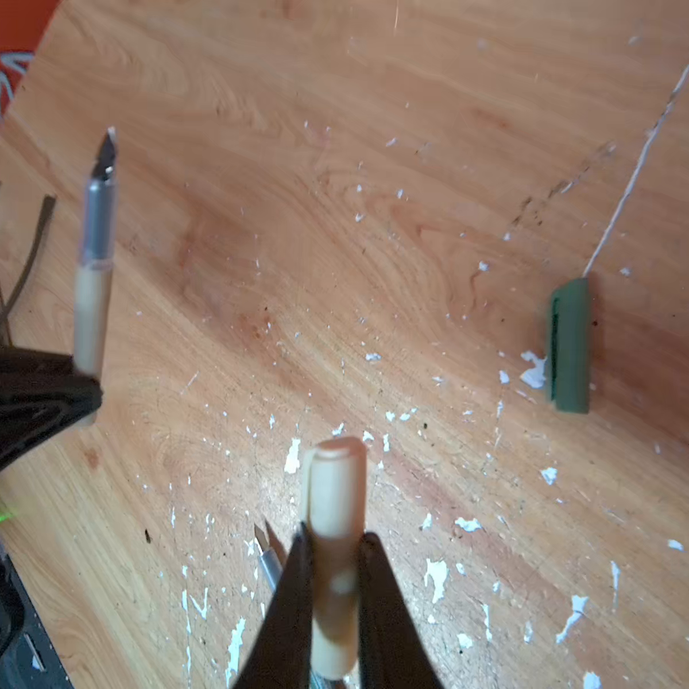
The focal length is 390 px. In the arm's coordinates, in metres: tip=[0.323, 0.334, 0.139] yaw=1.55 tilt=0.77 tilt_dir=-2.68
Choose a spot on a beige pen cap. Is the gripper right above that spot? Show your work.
Beige pen cap: pixel (335, 495)
Spot straight below the gripper: (332, 553)
Offset right in the picture ~ 0.007 m
Offset up in the picture ~ 0.015 m
Picture right, in the arm's axes = (cos(yaw), sin(yaw)) = (cos(1.55), sin(1.55)) = (0.021, 1.000)
Picture up, in the arm's axes = (-sin(yaw), cos(yaw)) = (-1.000, 0.021)
Move = offset right * picture right + offset up * picture up = 0.007 * (0.021, 1.000) + 0.015 * (-1.000, 0.021) = (-0.015, 0.007) m
Goal = tip + move = (0.323, 0.334) + (-0.015, 0.007) = (0.308, 0.341) m
Length of the move = sqrt((-0.015)**2 + 0.007**2) = 0.017 m
Lined up (within 0.02 m)? 0.017 < 0.02, so yes
